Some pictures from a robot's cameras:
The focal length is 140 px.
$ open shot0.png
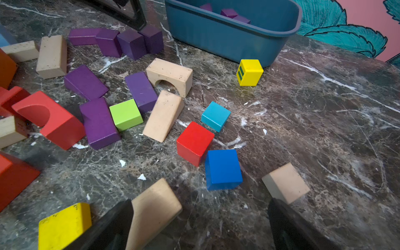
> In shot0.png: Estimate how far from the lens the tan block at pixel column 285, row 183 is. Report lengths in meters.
0.139
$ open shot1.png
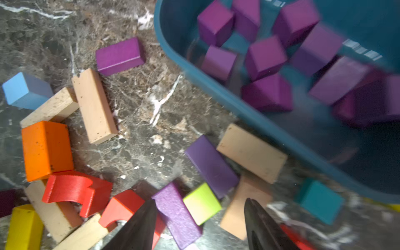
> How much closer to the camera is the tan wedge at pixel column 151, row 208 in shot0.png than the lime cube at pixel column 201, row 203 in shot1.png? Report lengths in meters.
0.037
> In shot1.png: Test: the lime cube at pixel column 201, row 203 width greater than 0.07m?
Nope.
